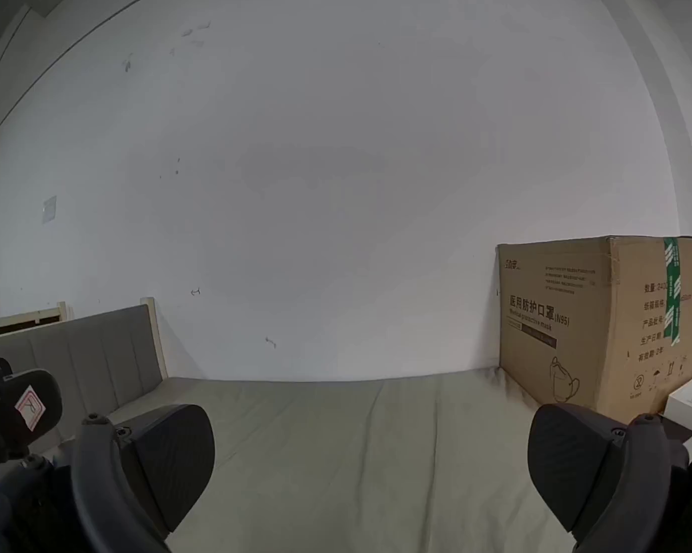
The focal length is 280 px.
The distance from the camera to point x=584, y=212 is 923mm.
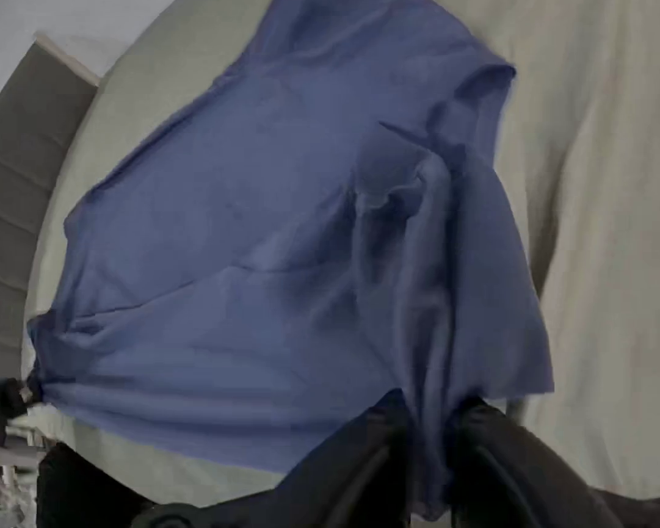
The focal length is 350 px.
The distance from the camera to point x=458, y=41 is 194mm.
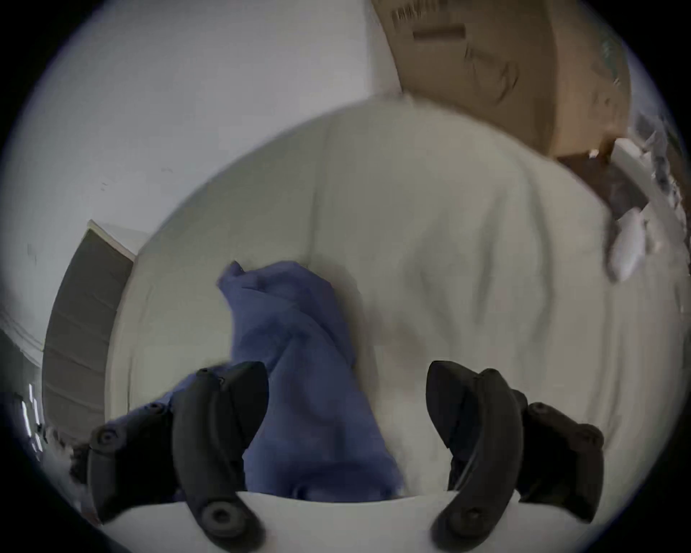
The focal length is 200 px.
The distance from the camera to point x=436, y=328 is 125mm.
